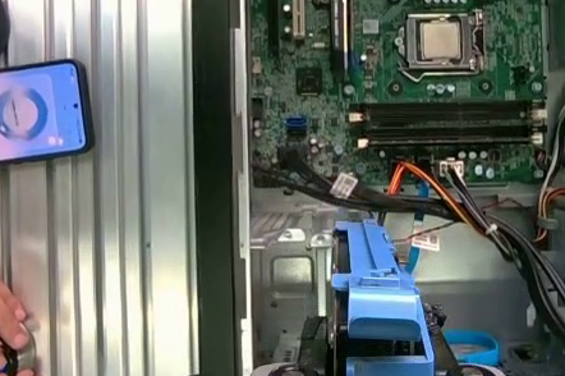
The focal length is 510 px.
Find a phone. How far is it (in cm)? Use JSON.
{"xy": [23, 114], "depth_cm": 41.6}
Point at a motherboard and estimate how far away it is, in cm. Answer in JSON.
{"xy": [395, 18], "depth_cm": 41.9}
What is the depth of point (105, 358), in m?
0.431
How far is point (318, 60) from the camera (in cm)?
41.7
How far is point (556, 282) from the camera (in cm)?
33.8
